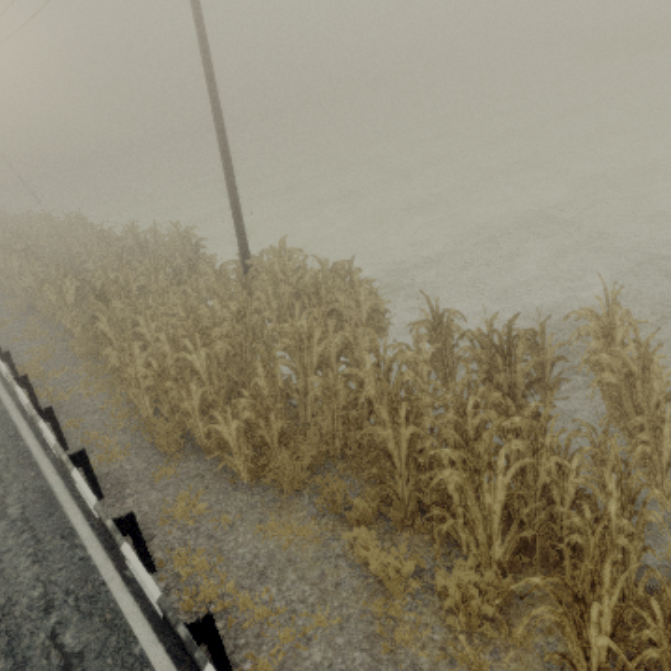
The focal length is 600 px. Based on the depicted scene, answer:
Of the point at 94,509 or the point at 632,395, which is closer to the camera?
the point at 94,509

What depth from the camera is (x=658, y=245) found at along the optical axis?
47.2ft

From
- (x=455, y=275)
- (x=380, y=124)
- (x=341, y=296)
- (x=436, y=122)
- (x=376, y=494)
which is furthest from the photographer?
(x=380, y=124)

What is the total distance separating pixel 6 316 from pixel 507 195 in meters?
17.6

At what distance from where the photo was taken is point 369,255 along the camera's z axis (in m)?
18.2

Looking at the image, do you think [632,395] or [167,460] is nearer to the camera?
[632,395]

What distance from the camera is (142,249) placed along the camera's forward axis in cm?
1968

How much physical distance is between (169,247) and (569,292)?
43.1 ft

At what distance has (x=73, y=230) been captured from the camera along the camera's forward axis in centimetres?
2626

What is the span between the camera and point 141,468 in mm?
9844

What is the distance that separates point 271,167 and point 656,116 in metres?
22.6

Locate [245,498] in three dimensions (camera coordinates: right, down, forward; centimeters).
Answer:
(-131, 222, 872)

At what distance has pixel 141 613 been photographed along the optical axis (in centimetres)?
706

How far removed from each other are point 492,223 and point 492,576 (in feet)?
45.7

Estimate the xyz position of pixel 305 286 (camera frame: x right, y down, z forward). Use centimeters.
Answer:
(-65, -106, 1220)

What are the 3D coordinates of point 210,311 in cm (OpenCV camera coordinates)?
(-242, -52, 1128)

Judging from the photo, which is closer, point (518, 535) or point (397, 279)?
point (518, 535)

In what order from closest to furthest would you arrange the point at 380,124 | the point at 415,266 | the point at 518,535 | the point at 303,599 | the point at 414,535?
the point at 518,535, the point at 303,599, the point at 414,535, the point at 415,266, the point at 380,124

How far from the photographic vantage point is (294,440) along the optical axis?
370 inches
